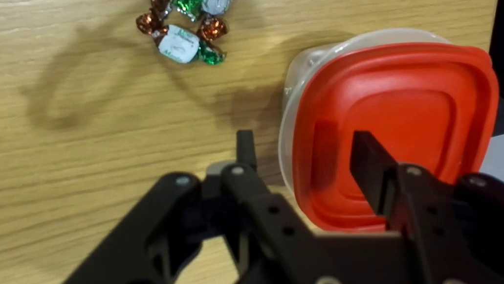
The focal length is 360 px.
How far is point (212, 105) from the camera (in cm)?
25.5
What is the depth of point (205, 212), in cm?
11.6
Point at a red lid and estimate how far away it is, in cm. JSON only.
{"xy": [409, 91], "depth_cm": 19.1}
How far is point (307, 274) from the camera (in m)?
0.07
